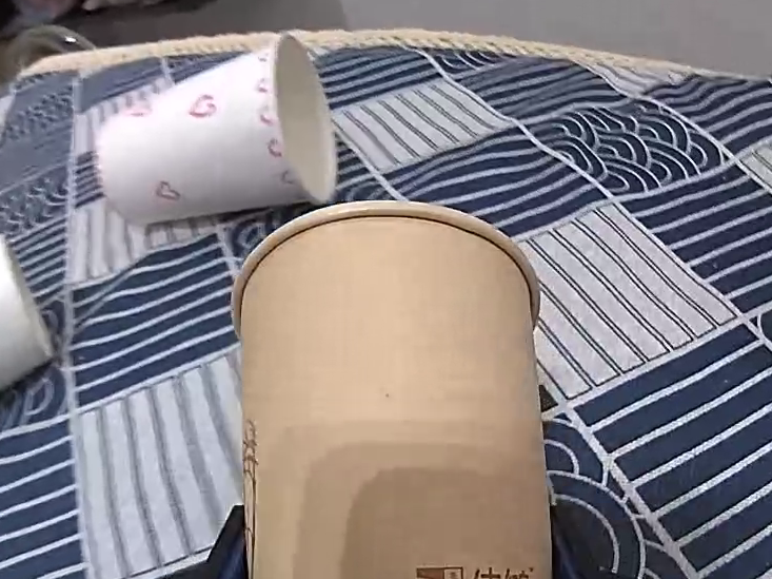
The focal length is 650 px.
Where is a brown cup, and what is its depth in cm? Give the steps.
Location: (384, 323)
Edge pixels: (245, 476), (543, 461)
Size in the image = √((543 - 245)² + (476 - 461)²) = 298 px
Real size ≈ 5.0 cm
Depth = focal length · real size / size in the image = 650 · 5.0 / 298 = 10.9 cm
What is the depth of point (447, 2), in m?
0.903
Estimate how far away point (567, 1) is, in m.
0.807
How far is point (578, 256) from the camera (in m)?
0.225
